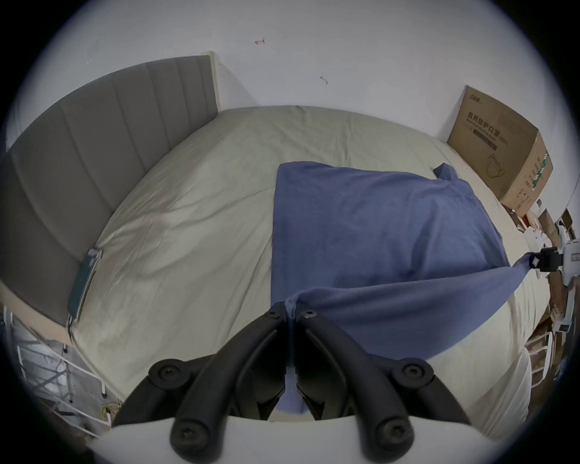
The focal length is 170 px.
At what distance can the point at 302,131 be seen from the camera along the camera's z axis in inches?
19.35

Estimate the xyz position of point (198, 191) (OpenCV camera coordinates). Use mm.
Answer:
(-182, -83, 307)

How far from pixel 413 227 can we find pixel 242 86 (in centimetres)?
100.9

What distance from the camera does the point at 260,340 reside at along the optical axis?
0.220 feet

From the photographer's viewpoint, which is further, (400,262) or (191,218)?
(191,218)

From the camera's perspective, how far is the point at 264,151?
0.400 metres

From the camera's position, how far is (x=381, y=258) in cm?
22.1

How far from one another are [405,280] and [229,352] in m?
0.231

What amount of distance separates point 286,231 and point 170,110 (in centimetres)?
61.6

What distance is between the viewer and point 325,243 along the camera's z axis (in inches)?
9.22

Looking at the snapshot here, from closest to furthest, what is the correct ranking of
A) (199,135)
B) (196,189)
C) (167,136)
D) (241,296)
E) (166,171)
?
1. (241,296)
2. (196,189)
3. (166,171)
4. (167,136)
5. (199,135)

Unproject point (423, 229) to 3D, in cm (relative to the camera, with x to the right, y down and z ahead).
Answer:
(24.1, -0.7, 25.2)

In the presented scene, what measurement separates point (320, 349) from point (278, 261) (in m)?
0.157

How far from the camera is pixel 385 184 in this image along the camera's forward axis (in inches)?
12.67

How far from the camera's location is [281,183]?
0.315 metres

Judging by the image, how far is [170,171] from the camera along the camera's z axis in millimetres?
365

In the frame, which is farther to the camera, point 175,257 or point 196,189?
point 196,189

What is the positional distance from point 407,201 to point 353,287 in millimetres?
236

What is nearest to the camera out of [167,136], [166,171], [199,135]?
[166,171]

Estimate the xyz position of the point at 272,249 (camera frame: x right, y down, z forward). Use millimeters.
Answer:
(-24, 23, 229)

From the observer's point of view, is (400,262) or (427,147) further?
(427,147)

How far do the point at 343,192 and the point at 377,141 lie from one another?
361 millimetres

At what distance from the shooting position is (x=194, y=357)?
0.140 metres
